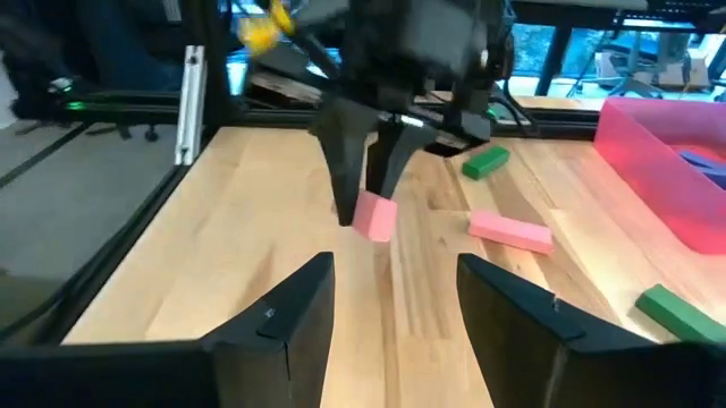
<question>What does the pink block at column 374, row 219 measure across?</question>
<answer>The true width of the pink block at column 374, row 219 is 2.6 cm.</answer>
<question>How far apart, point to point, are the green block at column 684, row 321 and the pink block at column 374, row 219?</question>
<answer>The segment joining the green block at column 684, row 321 and the pink block at column 374, row 219 has a length of 24.3 cm.</answer>
